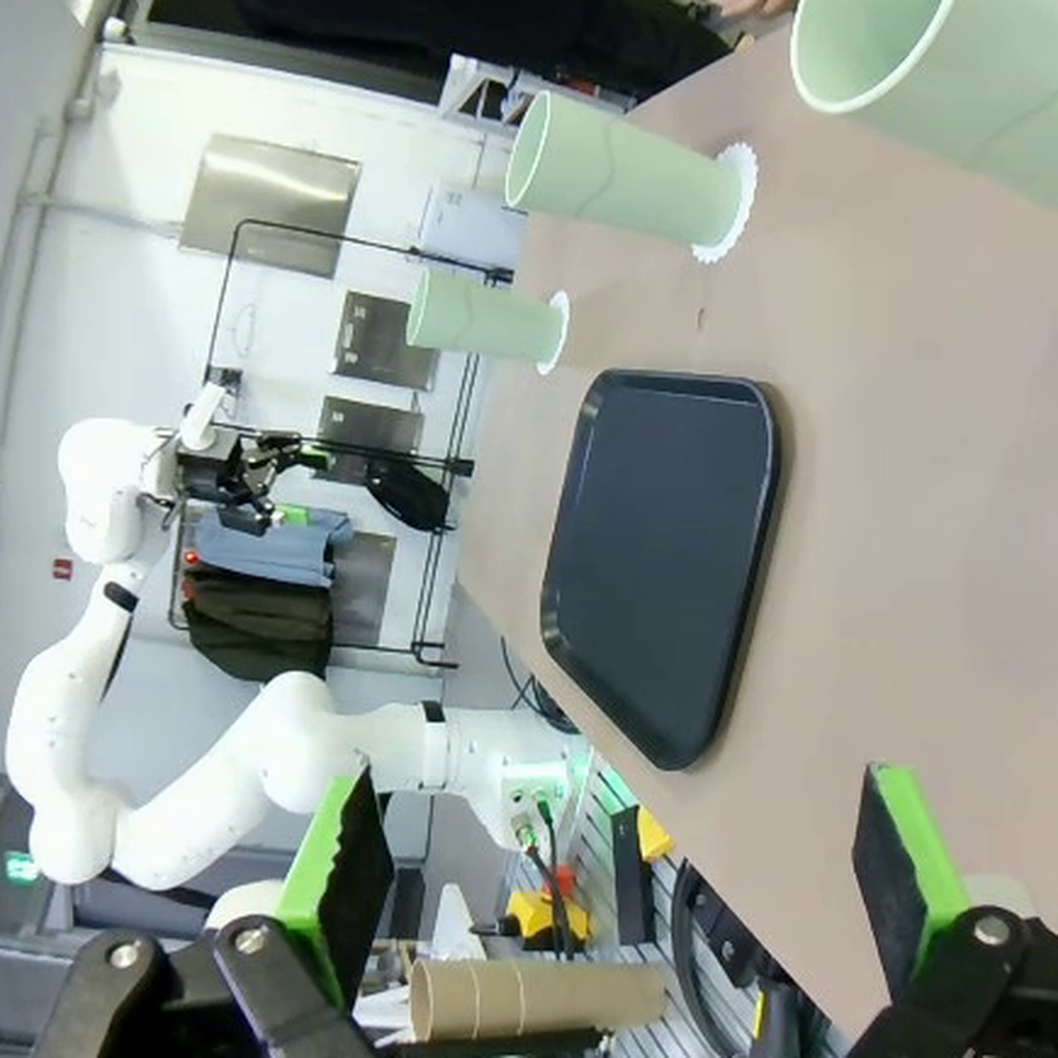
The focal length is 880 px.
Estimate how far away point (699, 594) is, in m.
0.590
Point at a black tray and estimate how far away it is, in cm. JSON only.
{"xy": [672, 475], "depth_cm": 64.9}
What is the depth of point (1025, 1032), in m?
0.089
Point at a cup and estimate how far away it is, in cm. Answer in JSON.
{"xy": [947, 42], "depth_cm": 19.8}
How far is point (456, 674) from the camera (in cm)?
437.9
